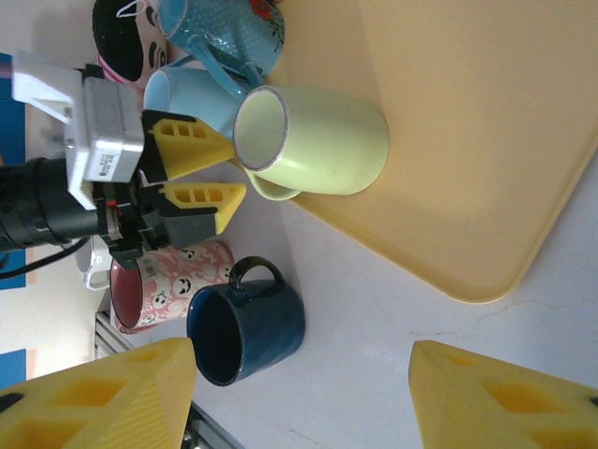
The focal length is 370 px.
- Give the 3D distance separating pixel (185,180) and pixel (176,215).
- approximately 282 mm
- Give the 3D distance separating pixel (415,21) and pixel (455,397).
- approximately 285 mm
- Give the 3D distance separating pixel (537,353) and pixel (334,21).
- approximately 306 mm
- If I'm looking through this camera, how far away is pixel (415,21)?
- approximately 276 mm
